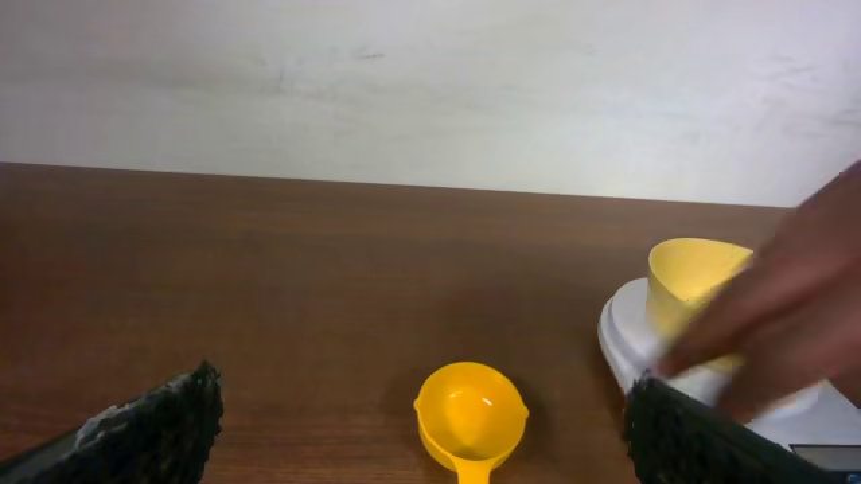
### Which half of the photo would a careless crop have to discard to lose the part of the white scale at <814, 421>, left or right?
right

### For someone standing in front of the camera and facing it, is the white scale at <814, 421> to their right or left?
left

